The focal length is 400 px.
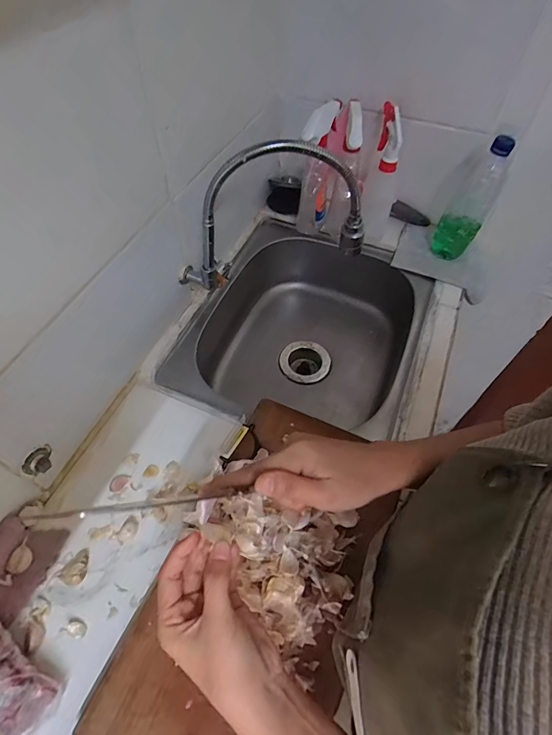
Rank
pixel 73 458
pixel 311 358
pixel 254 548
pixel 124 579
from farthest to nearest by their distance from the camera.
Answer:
pixel 311 358, pixel 73 458, pixel 124 579, pixel 254 548

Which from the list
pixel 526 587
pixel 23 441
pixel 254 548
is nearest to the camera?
pixel 526 587

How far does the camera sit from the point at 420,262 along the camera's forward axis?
78.8 centimetres

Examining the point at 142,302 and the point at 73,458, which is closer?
the point at 73,458

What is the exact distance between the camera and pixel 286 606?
414mm

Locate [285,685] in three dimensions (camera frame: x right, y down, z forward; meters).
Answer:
(0.007, 0.235, 0.292)

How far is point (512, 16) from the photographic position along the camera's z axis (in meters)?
0.375

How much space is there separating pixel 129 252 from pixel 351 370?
0.468 meters

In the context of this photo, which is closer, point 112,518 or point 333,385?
point 112,518

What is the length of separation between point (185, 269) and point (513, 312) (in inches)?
29.88

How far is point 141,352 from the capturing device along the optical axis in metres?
0.750

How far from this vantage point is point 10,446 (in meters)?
0.666

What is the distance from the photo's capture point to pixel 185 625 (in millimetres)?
289

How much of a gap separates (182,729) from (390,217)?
91.7 cm

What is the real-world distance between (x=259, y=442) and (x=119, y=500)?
0.201 m

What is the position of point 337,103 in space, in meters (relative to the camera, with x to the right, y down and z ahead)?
(0.110, -0.473, 0.709)

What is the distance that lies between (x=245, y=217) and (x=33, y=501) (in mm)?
678

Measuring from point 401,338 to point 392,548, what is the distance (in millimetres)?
546

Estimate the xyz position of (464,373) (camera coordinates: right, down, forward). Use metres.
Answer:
(0.543, 0.017, 1.140)

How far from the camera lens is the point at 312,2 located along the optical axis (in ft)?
1.850

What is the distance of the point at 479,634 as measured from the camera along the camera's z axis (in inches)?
7.77

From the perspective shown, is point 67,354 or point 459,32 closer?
point 459,32

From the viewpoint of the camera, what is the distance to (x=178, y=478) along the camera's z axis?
0.550 metres
